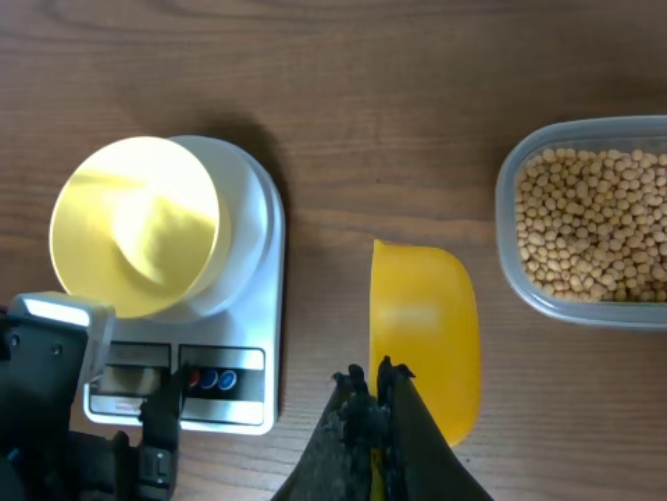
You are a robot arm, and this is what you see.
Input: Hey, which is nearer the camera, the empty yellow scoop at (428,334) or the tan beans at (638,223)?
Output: The empty yellow scoop.
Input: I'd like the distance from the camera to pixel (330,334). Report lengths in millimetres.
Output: Approx. 340 mm.
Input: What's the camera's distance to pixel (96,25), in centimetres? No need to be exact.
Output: Approx. 44 cm.
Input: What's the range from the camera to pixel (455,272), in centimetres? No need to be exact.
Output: Approx. 13 cm.
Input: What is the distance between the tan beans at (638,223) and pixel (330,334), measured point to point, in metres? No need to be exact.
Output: Approx. 0.22 m.
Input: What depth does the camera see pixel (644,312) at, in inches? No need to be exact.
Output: Approx. 9 in.
